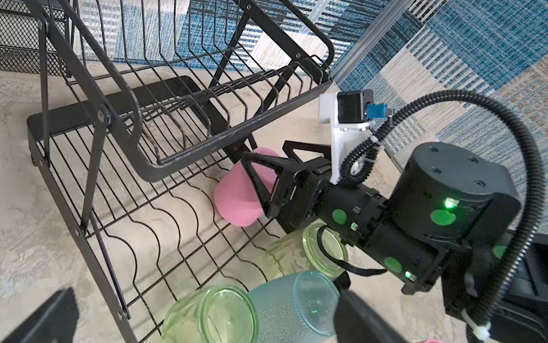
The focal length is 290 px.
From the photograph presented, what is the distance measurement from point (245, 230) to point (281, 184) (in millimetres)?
170

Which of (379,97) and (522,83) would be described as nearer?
(522,83)

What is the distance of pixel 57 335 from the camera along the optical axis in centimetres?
7.5

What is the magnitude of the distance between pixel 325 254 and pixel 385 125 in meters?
0.171

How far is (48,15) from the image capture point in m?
0.180

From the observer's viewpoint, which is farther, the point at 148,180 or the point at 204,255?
the point at 204,255

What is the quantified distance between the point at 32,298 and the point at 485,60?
0.921 m

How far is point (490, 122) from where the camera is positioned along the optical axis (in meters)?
0.755

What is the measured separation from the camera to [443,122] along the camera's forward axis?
2.687ft

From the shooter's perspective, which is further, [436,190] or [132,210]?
[132,210]

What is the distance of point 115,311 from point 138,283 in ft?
0.135

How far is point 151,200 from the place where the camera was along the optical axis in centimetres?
39.1

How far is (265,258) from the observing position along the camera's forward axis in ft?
1.491

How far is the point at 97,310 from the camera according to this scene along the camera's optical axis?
12.40 inches

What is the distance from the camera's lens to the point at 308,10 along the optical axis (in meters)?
0.710

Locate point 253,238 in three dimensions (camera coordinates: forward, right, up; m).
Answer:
(0.466, -0.038, -0.095)

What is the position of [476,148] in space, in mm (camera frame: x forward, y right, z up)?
(783, 439, 57)

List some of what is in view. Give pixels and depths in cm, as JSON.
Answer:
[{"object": "solid pink cup", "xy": [235, 197], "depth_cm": 41.7}, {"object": "yellow-green cup", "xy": [208, 332], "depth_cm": 27.1}, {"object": "pale teal cup", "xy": [289, 311], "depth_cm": 31.8}]
